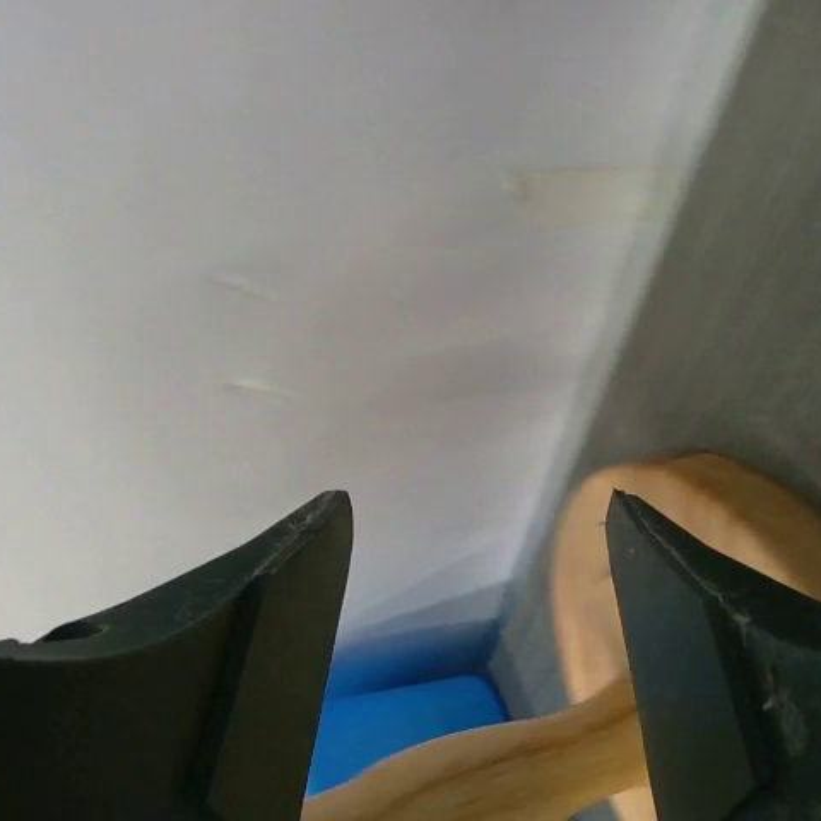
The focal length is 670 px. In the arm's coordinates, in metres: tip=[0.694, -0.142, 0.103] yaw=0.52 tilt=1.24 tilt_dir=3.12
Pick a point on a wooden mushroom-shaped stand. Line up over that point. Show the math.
Wooden mushroom-shaped stand: at (746, 515)
Where the gripper would land: (764, 444)
Offset right in the image ≈ 0.018 m (measured in the arm's xy plane; from this camera angle, the point appears left of the landing spot)
Offset up in the image ≈ -0.008 m
Image right, in the arm's axes = (cos(yaw), sin(yaw)) = (cos(0.52), sin(0.52)) = (0.868, 0.497)
Image up, in the arm's axes = (-sin(yaw), cos(yaw)) = (-0.497, 0.868)
Move = offset right * image right + offset up * image up = 0.018 * (0.868, 0.497) + (-0.008) * (-0.497, 0.868) = (0.020, 0.002) m
Goal = tip + move = (0.694, -0.142) + (0.020, 0.002) = (0.714, -0.140) m
Length of the move = sqrt(0.020^2 + 0.002^2) = 0.02010 m
Lined up before the move (within 0.02 m)? 0.02010 >= 0.02, so no
